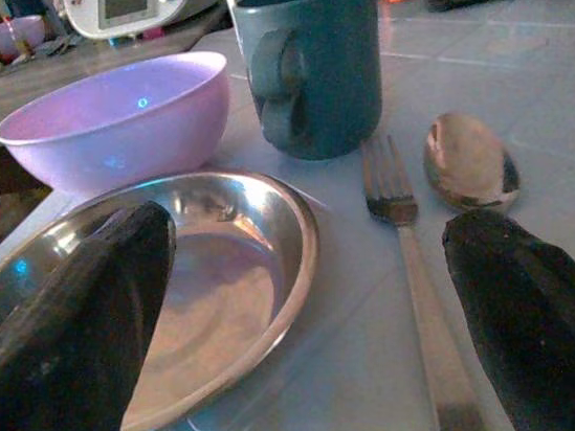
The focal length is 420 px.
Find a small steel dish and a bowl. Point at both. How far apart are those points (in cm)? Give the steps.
Small steel dish: pixel (248, 242), depth ≈ 19.8 cm
Bowl: pixel (136, 121), depth ≈ 20.6 cm
Offset in the image plane ≈ 8.0 cm
Depth offset = 20.6 - 19.8 = 0.8 cm
Distance = √(offset in the image plane² + depth offset²) = √(8.0² + 0.8²) = 8.0 cm
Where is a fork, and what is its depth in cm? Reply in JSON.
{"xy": [390, 200], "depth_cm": 19.9}
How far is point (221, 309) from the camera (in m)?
0.170
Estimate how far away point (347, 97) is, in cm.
22.4
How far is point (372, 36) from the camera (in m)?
0.220
